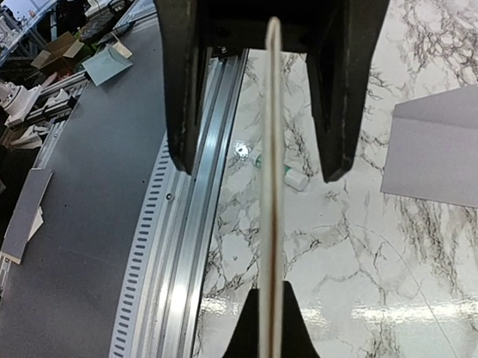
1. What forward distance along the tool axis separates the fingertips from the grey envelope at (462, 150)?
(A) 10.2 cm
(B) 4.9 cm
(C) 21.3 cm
(C)
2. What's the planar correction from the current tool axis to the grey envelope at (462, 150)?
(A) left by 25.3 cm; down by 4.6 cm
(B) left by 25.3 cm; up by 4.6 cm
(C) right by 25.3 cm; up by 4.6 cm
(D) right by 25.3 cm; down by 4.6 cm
(D)
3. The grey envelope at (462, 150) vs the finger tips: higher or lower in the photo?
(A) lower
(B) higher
(B)
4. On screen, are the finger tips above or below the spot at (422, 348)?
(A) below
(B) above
(B)
